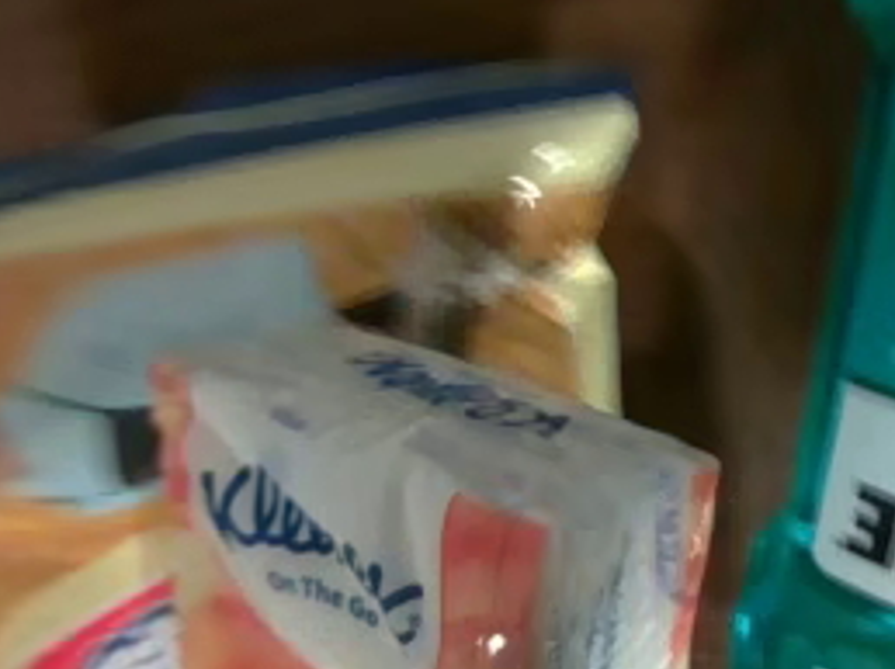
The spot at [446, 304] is 0.033 m above the table.
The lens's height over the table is 0.144 m.
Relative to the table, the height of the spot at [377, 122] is 0.028 m.
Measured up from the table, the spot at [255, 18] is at 0.000 m.
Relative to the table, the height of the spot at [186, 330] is 0.047 m.
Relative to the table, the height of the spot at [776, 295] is 0.000 m.
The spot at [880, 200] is 0.032 m above the table.
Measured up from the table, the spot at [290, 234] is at 0.038 m.
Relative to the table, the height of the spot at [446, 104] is 0.025 m.
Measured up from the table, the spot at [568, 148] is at 0.026 m.
